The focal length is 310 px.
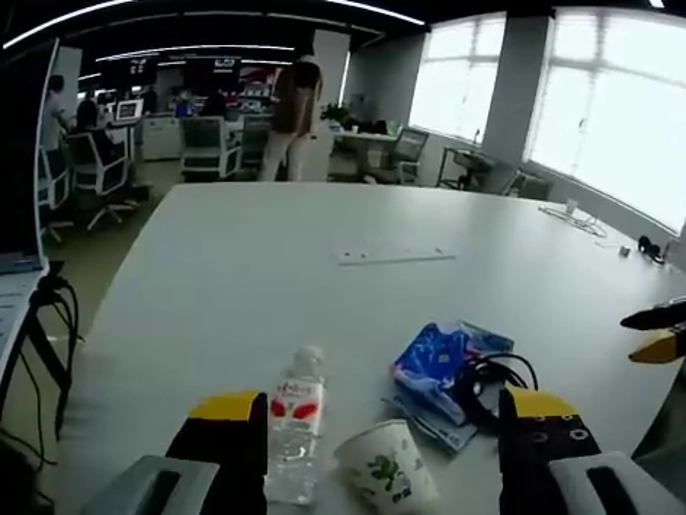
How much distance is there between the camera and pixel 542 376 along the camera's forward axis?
349 mm

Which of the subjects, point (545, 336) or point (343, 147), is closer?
point (545, 336)

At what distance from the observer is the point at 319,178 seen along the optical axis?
3.26m

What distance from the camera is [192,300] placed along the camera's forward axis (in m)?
0.44

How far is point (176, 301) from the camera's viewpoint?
426 millimetres

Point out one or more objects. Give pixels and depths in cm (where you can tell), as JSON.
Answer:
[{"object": "coiled black cable", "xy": [484, 381]}, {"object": "thin flat strip", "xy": [397, 258], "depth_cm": 63.4}, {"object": "blue packet", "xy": [436, 357], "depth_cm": 35.9}, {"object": "white table", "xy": [346, 227], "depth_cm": 75.8}, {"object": "clear water bottle", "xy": [295, 424]}, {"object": "paper cup", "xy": [385, 472], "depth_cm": 19.2}]

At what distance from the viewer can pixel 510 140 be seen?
260.6 cm

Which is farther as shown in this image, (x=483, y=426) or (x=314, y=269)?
(x=314, y=269)

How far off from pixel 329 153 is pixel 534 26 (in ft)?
8.71

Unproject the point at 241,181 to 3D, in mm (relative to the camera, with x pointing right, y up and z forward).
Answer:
(-997, 733, 2819)

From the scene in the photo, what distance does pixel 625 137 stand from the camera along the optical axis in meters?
1.49

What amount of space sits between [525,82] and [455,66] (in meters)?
1.39

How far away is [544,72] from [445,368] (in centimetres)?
314.7

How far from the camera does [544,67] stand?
2.06 m

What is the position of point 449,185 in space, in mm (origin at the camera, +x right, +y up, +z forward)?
(1119, 771, 3054)

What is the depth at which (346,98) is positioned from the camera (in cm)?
627.3

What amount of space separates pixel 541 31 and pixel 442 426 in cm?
345.5

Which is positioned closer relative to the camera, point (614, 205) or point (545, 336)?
point (545, 336)
